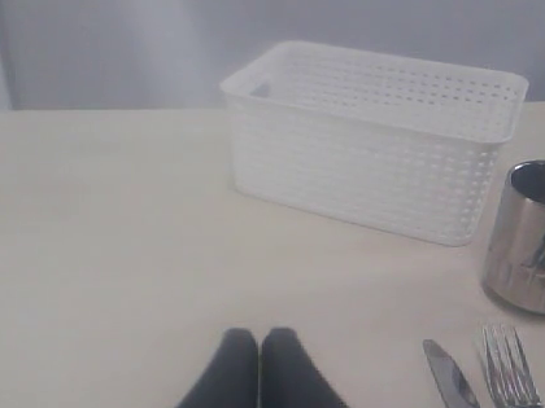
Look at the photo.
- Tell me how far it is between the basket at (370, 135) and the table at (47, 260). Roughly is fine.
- roughly 25 cm
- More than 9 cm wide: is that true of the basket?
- yes
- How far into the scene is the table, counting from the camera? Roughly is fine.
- roughly 46 cm
